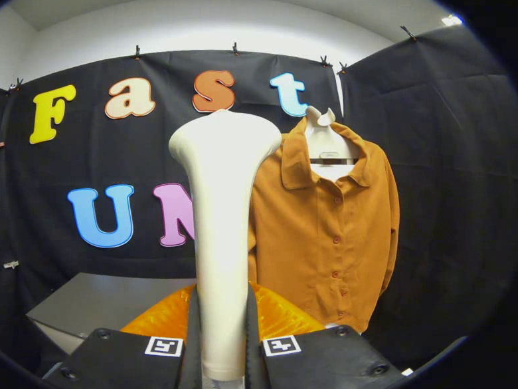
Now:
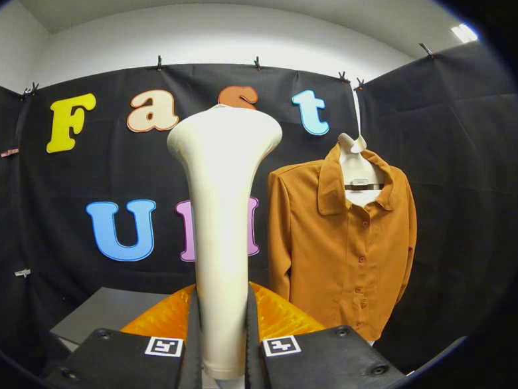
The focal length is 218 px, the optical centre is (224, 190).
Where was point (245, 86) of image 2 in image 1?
[222, 70]
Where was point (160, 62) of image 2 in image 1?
[138, 51]
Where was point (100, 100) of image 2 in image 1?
[80, 90]
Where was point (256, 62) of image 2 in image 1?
[233, 47]
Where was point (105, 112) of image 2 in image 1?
[84, 101]
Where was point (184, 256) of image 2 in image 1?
[163, 241]
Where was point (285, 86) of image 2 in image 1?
[263, 69]
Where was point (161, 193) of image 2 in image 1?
[138, 178]
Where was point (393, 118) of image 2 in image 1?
[376, 100]
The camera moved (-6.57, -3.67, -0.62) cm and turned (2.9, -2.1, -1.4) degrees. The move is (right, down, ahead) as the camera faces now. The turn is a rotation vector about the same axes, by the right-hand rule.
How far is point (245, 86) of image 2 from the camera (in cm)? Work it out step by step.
Match in image 1: (222, 70)
Lens distortion: too large to triangulate
Depth: about 98.9 cm
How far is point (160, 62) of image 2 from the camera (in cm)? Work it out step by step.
Match in image 1: (138, 51)
Lens distortion: too large to triangulate
Depth: about 91.2 cm
